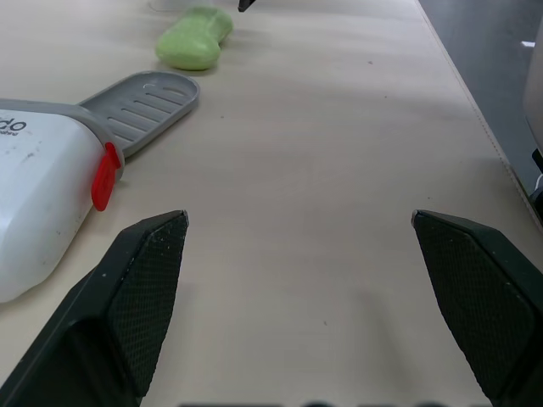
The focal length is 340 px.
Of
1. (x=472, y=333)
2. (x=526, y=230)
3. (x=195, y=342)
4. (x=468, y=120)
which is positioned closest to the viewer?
(x=472, y=333)

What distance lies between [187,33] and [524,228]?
25.2cm

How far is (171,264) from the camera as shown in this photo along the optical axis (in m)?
0.087

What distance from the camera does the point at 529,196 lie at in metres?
0.172

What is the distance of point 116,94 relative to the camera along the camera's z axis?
0.209 metres

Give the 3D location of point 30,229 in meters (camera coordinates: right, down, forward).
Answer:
(-0.076, 0.009, 0.105)

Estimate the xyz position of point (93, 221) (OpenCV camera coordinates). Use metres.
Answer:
(-0.075, 0.008, 0.140)

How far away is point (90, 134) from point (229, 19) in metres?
0.207

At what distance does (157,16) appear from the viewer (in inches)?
13.08

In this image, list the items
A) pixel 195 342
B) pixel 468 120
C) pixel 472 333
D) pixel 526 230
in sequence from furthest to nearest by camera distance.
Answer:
pixel 468 120 > pixel 526 230 > pixel 195 342 > pixel 472 333

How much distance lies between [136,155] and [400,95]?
0.622 feet

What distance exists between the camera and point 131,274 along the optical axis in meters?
0.065

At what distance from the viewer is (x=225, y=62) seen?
27.1 cm

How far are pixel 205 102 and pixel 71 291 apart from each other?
185 millimetres

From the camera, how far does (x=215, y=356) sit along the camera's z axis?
9.5 centimetres

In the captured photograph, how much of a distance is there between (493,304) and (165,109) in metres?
0.191

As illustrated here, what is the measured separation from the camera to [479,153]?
19.8 centimetres

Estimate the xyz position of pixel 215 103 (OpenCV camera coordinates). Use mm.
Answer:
(-38, -67, 226)

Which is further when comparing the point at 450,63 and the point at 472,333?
the point at 450,63

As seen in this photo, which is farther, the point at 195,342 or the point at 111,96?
the point at 111,96

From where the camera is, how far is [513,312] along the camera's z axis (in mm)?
61

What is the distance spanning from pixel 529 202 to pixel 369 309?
12.0 centimetres

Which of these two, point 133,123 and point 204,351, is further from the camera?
point 133,123
